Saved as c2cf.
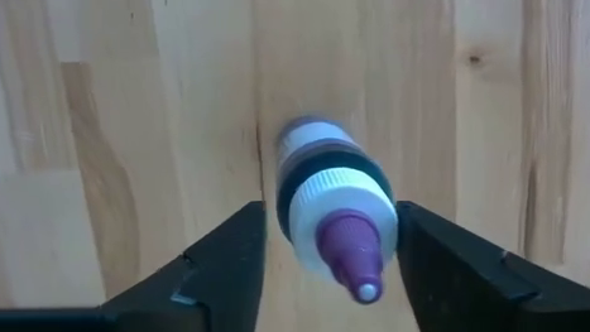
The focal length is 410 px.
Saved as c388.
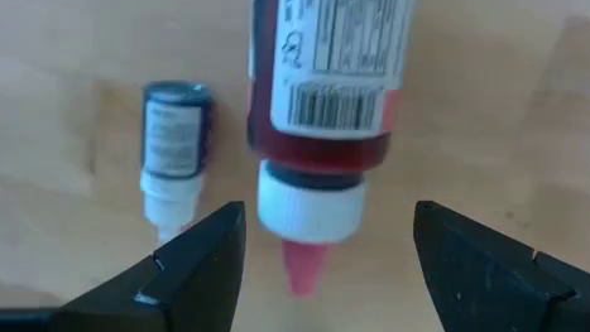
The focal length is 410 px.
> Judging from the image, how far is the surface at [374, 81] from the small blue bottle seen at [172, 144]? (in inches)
~2.2 inches
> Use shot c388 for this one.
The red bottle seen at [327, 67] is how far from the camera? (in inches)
~3.1 inches
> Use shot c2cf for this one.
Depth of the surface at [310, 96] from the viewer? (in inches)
~7.4 inches
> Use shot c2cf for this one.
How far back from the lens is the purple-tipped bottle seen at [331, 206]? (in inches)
~3.9 inches
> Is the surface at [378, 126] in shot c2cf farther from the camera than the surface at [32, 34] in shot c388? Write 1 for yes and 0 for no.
1
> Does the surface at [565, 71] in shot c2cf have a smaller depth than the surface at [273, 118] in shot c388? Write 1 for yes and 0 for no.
0
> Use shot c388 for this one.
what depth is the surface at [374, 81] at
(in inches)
~3.2 inches
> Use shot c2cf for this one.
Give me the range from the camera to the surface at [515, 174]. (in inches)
~8.0 inches
